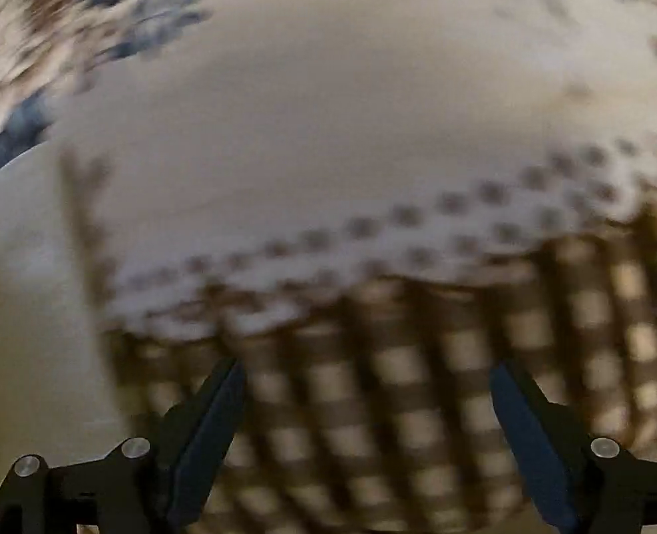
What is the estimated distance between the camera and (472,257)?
0.491 feet

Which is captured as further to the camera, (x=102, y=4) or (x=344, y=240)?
(x=102, y=4)

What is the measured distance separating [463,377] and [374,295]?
0.153ft

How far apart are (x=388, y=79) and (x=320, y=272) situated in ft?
0.30

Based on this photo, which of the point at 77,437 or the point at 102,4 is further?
the point at 102,4

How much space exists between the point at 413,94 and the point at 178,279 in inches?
5.04

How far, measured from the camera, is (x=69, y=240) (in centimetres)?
17.5

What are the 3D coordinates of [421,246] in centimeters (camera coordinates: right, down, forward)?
(3.6, -0.8, 15.4)

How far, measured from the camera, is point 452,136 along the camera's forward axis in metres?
0.16

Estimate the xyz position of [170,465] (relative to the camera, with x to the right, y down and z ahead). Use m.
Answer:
(-0.034, 0.041, 0.074)

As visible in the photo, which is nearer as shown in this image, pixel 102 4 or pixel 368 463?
pixel 368 463

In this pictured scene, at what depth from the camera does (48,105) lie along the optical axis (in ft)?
0.64

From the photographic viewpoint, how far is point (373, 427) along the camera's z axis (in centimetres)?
14.9

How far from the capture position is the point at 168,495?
0.07 meters

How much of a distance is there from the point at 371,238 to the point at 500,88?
0.09 meters

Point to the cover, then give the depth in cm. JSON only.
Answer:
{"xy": [405, 404], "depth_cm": 14.8}

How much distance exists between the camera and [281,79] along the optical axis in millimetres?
175

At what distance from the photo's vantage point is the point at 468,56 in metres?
0.16
